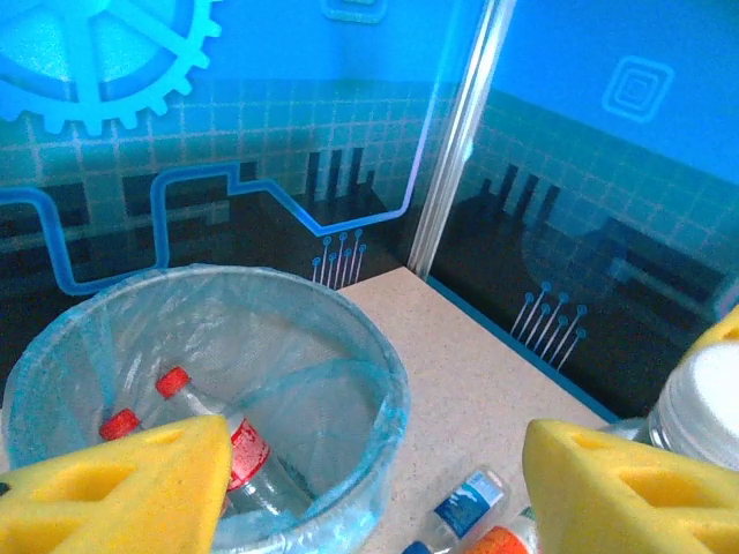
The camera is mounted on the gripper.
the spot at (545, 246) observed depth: 79.4 cm
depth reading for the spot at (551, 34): 69.1 cm
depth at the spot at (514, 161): 79.4 cm
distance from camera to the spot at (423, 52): 71.0 cm
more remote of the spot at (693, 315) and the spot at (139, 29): the spot at (693, 315)
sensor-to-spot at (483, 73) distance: 77.5 cm
